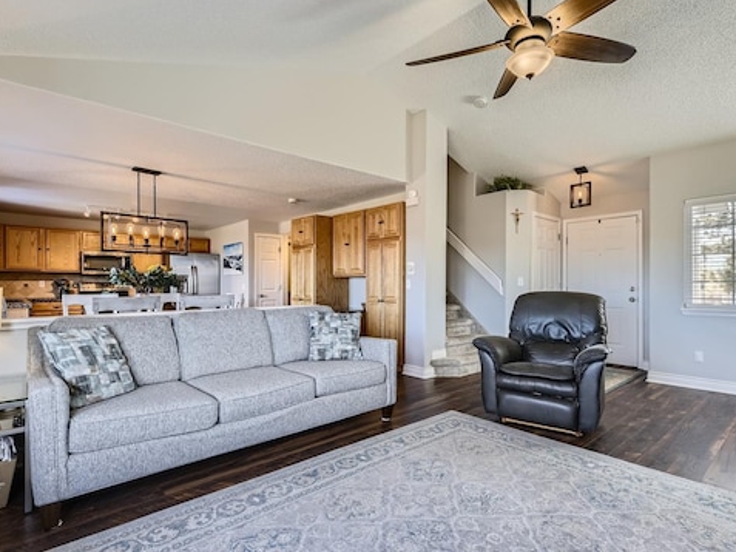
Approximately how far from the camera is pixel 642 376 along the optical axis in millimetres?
4944

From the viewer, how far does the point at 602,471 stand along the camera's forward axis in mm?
2445

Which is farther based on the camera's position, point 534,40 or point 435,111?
point 435,111

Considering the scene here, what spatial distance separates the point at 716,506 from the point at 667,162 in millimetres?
4003

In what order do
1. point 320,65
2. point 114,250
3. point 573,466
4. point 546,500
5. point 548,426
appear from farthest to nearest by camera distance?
point 114,250, point 320,65, point 548,426, point 573,466, point 546,500

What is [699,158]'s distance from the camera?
4464 millimetres

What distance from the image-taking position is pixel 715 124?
4056mm

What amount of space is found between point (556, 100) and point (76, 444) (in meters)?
4.93

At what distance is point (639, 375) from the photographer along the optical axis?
5007 mm

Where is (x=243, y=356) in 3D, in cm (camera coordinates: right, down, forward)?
(-96, 63, 327)

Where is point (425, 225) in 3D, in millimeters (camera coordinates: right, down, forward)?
(695, -594, 5012)

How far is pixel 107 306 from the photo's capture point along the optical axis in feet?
15.2

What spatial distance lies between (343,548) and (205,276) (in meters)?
8.21

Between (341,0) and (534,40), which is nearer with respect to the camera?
(534,40)

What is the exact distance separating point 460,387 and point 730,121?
147 inches

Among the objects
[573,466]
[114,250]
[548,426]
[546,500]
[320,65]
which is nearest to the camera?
[546,500]

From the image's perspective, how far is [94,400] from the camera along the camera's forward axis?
7.83ft

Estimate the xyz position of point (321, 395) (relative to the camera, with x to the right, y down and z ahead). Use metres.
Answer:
(-0.33, 0.88, 3.06)

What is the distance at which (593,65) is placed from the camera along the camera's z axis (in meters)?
3.81

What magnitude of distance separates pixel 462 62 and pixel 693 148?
9.03 ft

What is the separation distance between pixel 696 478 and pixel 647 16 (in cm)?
332

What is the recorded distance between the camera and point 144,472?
2301 millimetres
